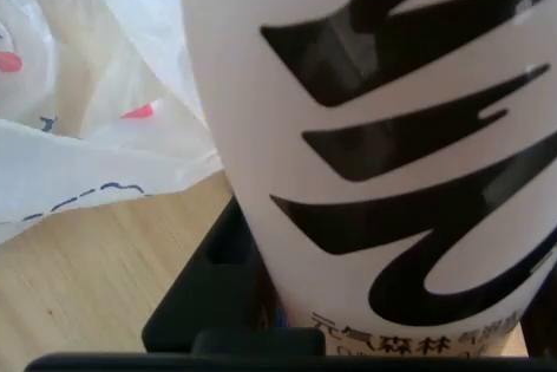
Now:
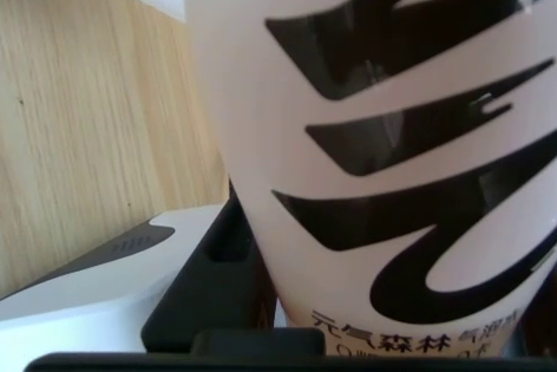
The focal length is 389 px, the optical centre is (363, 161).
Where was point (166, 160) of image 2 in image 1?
hidden
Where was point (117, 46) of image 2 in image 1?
[100, 238]
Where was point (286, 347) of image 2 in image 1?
on the gripper
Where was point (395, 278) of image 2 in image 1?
on the gripper
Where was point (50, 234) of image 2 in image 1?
out of view
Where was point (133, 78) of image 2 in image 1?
[123, 253]
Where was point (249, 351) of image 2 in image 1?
on the gripper
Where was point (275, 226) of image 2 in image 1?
on the gripper
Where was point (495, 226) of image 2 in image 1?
moved
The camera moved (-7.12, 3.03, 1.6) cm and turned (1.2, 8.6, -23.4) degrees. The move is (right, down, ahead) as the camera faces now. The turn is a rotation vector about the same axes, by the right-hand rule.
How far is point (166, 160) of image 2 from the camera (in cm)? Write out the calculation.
Match in image 1: hidden, so can't triangulate
Depth by eye ≈ 19.6 cm
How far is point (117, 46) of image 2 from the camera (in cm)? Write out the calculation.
Match in image 1: (100, 238)
Lens distortion: small
With the camera's turn undone = (100, 238) rotated by (-1.2, -8.6, 23.4) degrees = (-7, 118)
Parallax in x = -7 − 117 = -124 px
Pixels from centre = -7 − 363 = -370 px
Depth = (focal length × move right − pixels from centre × move ahead) / parallax = (389 × (-7.12) − (-370) × 1.6) / (-124) = (-2769.68 − (-592)) / (-124) = -2177.68 / (-124) = 17.6 cm
